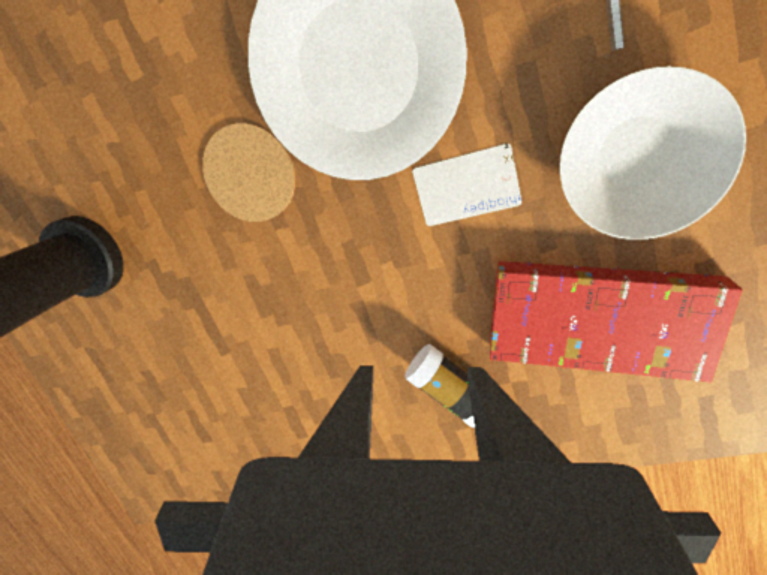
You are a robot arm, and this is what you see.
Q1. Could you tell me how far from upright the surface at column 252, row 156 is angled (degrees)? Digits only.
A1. 90

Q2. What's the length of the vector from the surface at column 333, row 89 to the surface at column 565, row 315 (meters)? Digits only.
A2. 0.282

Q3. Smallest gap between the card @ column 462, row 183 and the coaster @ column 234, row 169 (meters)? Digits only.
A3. 0.112

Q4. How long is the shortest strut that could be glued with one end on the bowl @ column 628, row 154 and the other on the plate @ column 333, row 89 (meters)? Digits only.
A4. 0.087

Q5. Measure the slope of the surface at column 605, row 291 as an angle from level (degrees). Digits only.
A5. 0

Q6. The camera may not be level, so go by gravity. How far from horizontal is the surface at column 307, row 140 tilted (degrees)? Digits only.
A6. 20

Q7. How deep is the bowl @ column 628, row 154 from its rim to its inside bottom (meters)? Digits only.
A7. 0.033

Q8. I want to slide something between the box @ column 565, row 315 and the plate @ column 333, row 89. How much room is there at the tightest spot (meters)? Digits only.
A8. 0.119

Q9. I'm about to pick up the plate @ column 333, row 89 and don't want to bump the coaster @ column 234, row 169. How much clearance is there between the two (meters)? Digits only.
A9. 0.016

